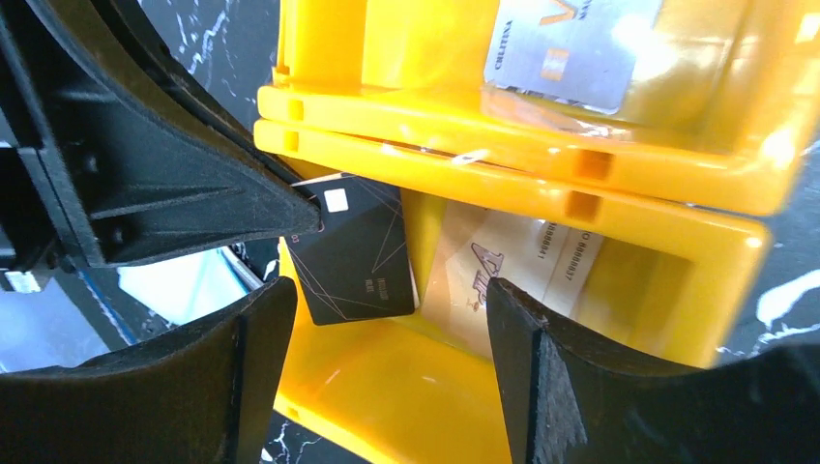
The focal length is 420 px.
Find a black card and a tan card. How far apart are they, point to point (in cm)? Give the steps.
Black card: pixel (354, 251), depth ~ 19.2 cm
Tan card: pixel (512, 261), depth ~ 18.6 cm
Offset in the image plane ~ 7.1 cm
Depth offset = 19.2 - 18.6 = 0.6 cm
Total distance = sqrt(offset in the image plane**2 + depth offset**2) = sqrt(7.1**2 + 0.6**2) = 7.1 cm
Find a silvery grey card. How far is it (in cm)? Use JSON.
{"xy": [571, 48], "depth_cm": 15.4}
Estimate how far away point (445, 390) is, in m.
0.187
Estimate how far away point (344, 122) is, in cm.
12.2
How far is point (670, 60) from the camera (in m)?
0.141
